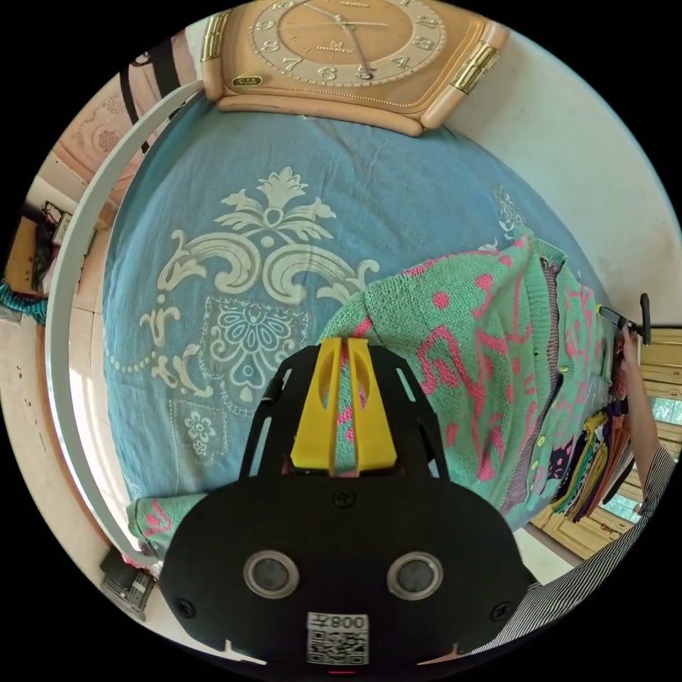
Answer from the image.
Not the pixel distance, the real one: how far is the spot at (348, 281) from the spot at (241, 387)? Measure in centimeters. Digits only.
14.3
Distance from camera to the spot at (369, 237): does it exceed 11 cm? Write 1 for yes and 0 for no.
1
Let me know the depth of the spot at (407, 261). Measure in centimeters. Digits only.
19.0
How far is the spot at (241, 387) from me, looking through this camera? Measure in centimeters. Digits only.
17.5
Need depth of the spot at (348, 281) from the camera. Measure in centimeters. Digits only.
18.3
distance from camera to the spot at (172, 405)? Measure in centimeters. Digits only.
16.2
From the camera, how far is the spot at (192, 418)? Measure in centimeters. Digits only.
16.8
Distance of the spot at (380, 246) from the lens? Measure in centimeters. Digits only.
18.5
